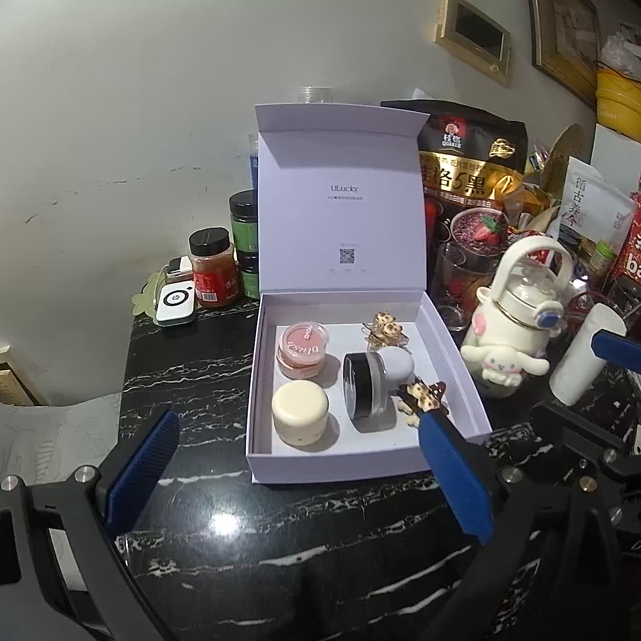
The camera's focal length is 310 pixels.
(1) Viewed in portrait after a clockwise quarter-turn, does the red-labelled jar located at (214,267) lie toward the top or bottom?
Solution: top
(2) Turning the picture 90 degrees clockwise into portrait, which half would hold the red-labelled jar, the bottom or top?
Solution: top
